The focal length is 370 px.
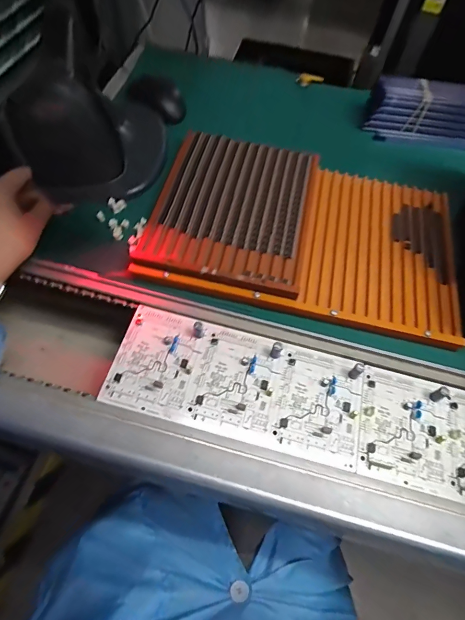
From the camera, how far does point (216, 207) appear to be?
0.46 meters

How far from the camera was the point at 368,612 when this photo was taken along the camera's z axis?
795mm

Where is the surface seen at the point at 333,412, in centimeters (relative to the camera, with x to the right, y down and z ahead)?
(10.1, 10.2, 37.3)

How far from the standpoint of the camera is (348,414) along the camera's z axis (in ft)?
1.22

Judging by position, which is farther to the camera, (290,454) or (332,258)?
(332,258)

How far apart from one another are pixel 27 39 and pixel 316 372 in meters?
0.83

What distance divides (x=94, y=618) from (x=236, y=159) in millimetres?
539

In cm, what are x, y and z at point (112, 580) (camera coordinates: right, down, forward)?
(-12.7, 28.8, 39.8)

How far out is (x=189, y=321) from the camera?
41.6 cm

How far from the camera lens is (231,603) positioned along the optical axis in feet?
1.27

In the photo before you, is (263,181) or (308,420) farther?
(263,181)

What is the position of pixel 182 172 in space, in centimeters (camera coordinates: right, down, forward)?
(-6.4, -17.6, 48.0)

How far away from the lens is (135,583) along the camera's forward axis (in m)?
0.39

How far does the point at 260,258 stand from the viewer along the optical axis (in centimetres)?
41.8

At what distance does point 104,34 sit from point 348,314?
2.156 ft

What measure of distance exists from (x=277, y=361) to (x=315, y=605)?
279 millimetres

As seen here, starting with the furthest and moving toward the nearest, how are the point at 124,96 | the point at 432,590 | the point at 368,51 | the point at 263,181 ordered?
the point at 368,51 > the point at 432,590 > the point at 124,96 > the point at 263,181

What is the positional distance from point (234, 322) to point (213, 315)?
0.081 ft

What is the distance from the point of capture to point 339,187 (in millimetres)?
507

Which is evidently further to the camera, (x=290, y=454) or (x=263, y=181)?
(x=263, y=181)

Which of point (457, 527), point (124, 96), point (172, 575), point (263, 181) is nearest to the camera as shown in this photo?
point (457, 527)

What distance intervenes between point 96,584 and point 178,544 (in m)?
0.09

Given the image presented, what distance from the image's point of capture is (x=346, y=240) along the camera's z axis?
0.46 meters
